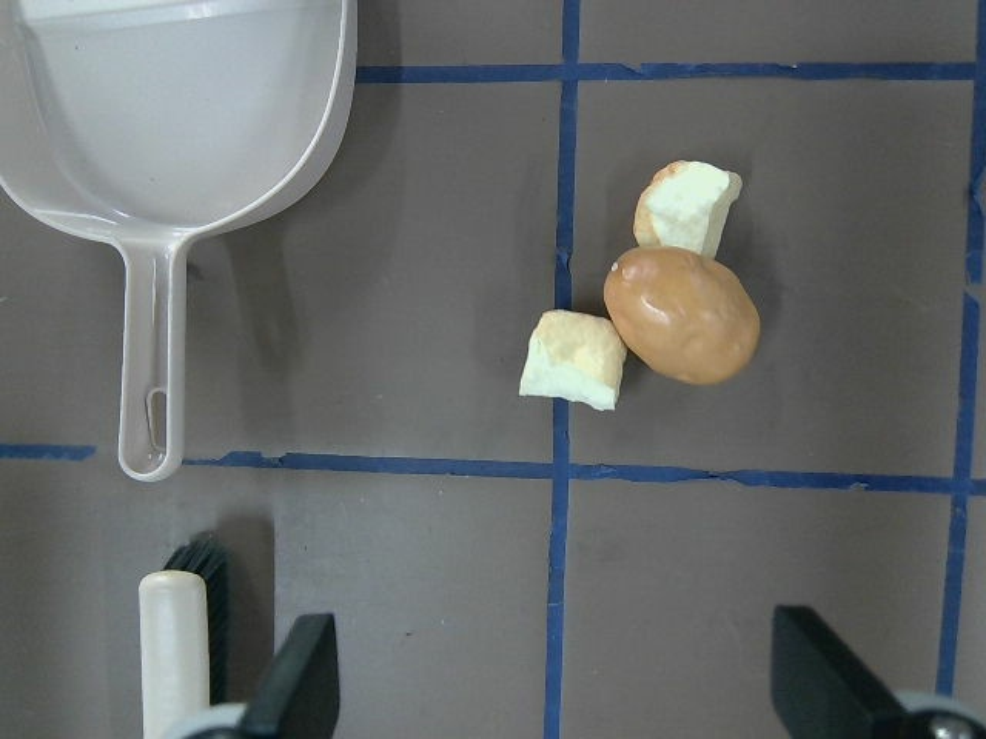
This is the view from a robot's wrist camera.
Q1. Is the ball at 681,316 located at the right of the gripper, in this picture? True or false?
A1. true

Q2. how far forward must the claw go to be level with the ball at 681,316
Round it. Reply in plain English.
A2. 19 centimetres in the pointing direction.

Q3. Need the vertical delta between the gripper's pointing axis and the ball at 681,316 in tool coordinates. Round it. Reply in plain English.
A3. That's 6 centimetres up, gripper frame.

